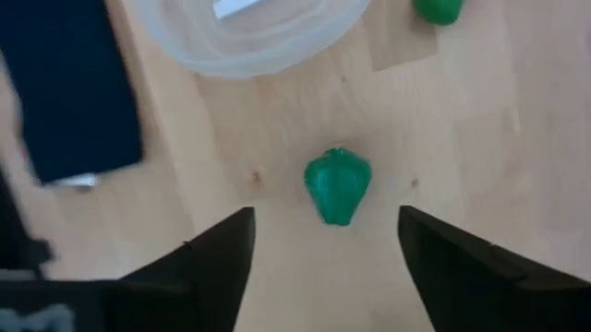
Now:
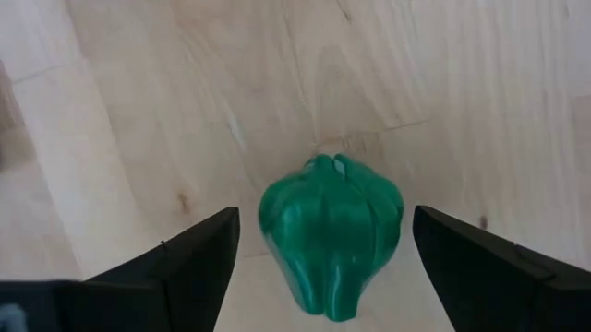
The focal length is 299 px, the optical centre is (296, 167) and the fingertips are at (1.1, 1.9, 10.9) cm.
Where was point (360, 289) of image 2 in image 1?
[353, 211]
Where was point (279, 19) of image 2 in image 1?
[310, 82]
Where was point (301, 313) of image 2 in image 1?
[322, 224]
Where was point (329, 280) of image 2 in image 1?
[337, 206]
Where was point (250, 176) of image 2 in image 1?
[292, 161]
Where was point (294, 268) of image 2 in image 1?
[322, 200]
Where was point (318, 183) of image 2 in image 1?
[332, 159]
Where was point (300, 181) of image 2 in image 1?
[323, 160]
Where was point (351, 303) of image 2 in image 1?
[348, 215]
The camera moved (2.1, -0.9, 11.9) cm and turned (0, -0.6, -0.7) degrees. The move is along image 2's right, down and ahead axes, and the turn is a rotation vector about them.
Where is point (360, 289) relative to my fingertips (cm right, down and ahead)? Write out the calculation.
Match in image 1: (353, 211)
Lens distortion: small
Corrected for the turn = (353, 211) rotated by (0, 0.6, 0.7) degrees = (356, 212)
Disparity in y = 212 - 289 = -77 px
Pixels from centre = 212 - 167 = 45 px
Depth = (focal length * move down - pixels from centre * move ahead) / disparity = (299 * (-0.9) - 45 * 11.9) / (-77) = (-269.1 - 535.5) / (-77) = -804.6 / (-77) = 10.4 cm
Right of the camera = (x - centre x) * depth / focal length = (360 - 296) * 10.4 / 299 = 2.2 cm
Down from the camera = (y - centre y) * depth / focal length = (289 - 167) * 10.4 / 299 = 4.2 cm
From the fingertips = (right, down, depth) - fingertips = (2.2, 4.2, 10.4) - (1.1, 1.9, 10.9) = (1.1, 2.3, -0.5) cm
Is that point where the fingertips would close? no
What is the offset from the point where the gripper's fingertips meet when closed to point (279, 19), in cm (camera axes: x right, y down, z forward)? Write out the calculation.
Match in image 1: (310, 82)
Lens distortion: small
Corrected for the turn = (310, 82) rotated by (0, 0.6, 0.7) degrees = (314, 82)
Disparity in y = 82 - 19 = 63 px
Pixels from centre = 82 - 167 = -85 px
Depth = (focal length * move down - pixels from centre * move ahead) / disparity = (299 * (-0.9) - (-85) * 11.9) / 63 = (-269.1 - (-1011.5)) / 63 = 742.4 / 63 = 11.8 cm
Right of the camera = (x - centre x) * depth / focal length = (279 - 296) * 11.8 / 299 = -0.7 cm
Down from the camera = (y - centre y) * depth / focal length = (19 - 167) * 11.8 / 299 = -5.8 cm
From the fingertips = (right, down, depth) - fingertips = (-0.7, -5.8, 11.8) - (1.1, 1.9, 10.9) = (-1.8, -7.7, 0.9) cm
Is that point where the fingertips would close? no
